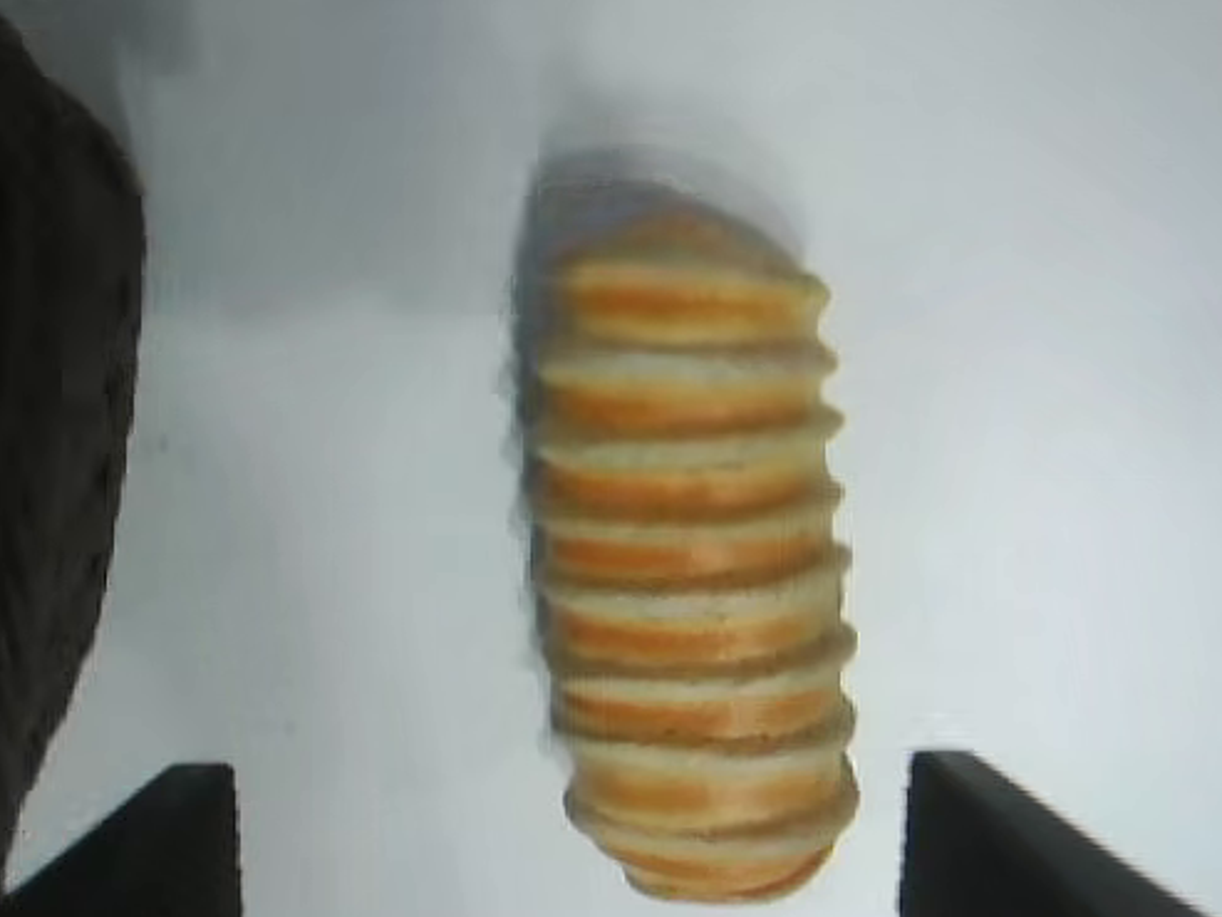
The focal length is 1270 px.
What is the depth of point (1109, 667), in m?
0.278
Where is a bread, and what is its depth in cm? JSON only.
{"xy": [687, 581], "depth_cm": 22.7}
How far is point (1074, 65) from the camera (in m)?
0.242
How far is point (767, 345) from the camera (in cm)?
22.6
